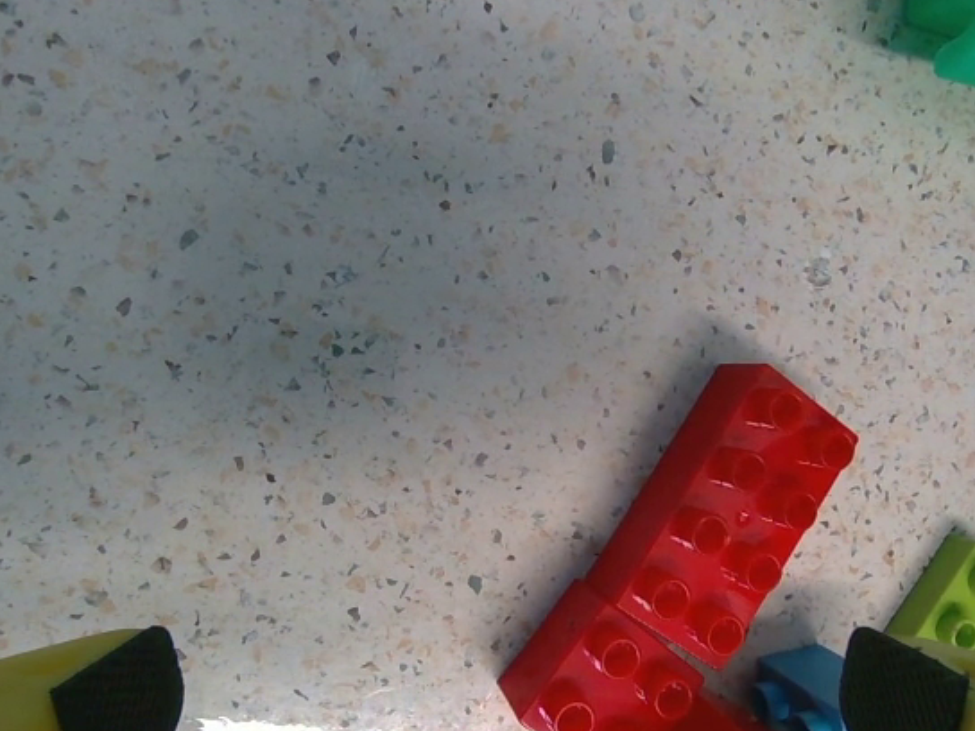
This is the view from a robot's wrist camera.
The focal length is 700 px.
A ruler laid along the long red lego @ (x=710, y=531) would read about 6.1 cm.
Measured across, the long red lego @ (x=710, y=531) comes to 3.5 cm.
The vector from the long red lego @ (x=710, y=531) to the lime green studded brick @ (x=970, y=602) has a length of 8.8 cm.
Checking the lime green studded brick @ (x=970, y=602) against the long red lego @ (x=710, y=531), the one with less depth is the long red lego.
